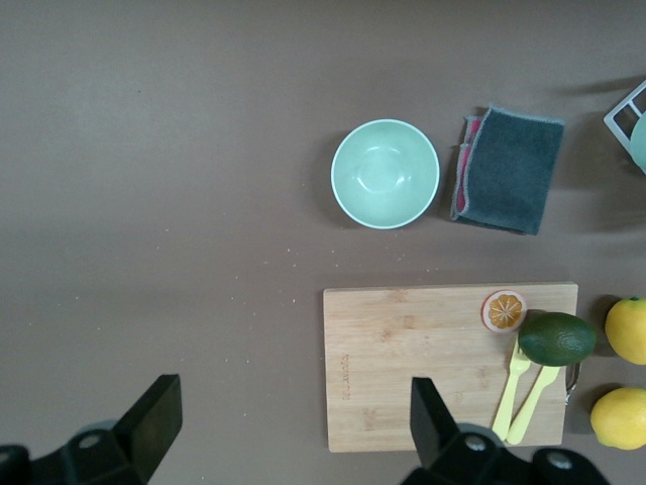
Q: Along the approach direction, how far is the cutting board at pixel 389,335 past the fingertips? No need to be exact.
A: Around 34 cm.
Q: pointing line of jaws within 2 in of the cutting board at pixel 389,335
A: No.
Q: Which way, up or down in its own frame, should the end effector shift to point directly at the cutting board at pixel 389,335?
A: Down.
